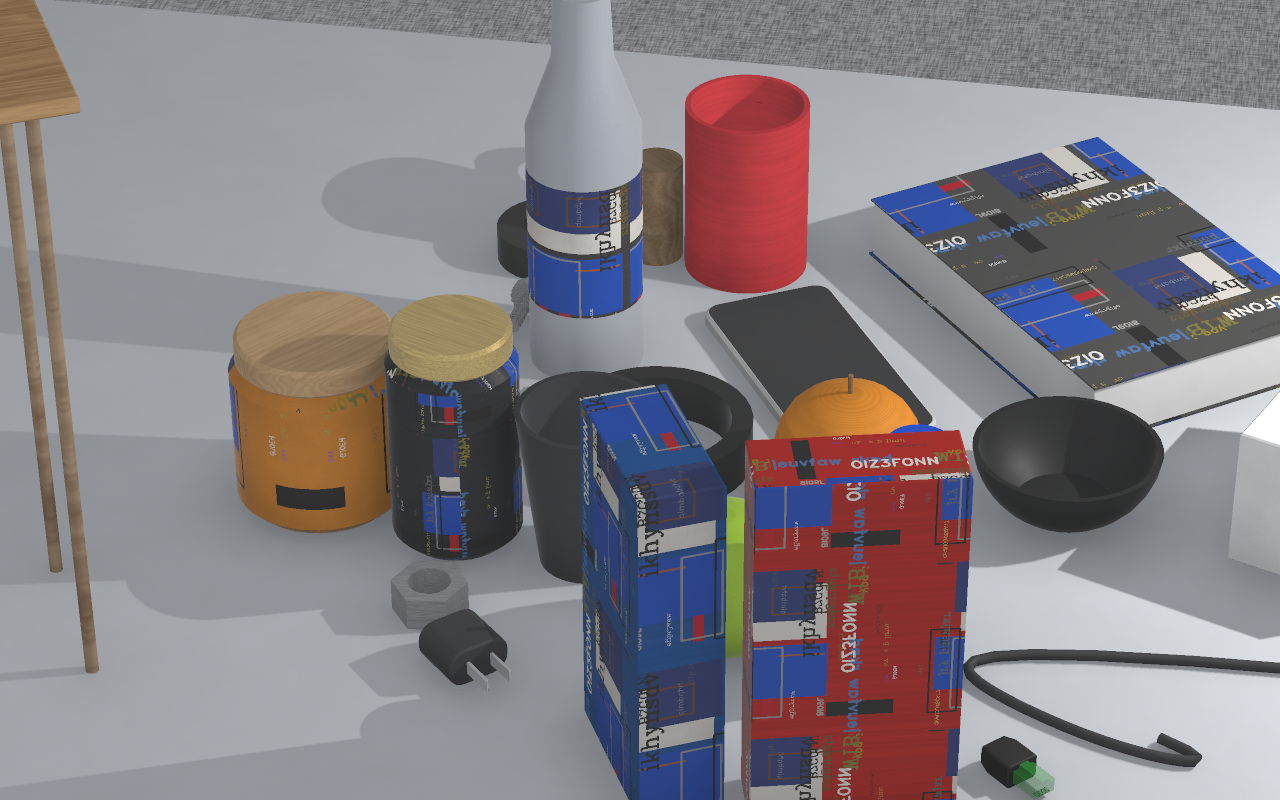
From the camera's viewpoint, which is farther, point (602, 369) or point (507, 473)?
point (602, 369)

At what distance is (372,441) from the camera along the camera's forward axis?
1.754 m

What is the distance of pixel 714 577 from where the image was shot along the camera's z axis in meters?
1.529

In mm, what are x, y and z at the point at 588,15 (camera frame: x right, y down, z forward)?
(-26, -191, 1792)

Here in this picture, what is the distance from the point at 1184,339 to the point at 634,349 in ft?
0.938

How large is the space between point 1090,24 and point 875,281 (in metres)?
2.191

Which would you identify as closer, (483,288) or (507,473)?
(507,473)

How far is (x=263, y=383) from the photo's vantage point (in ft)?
5.694

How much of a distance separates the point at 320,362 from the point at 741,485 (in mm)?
227

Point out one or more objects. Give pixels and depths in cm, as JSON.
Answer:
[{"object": "box", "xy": [854, 616], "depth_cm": 152.5}, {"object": "jar", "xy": [453, 427], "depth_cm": 170.8}]

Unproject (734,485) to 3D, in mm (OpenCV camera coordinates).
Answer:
(47, 43, 1806)

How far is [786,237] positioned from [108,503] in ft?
1.323

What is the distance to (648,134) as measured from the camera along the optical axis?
83.41 inches

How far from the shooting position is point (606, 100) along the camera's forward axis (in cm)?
181.4

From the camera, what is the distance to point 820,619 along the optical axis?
5.001ft

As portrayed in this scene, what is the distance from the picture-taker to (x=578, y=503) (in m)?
1.708

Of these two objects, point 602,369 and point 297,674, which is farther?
point 602,369

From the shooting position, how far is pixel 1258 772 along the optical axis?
161.7 cm
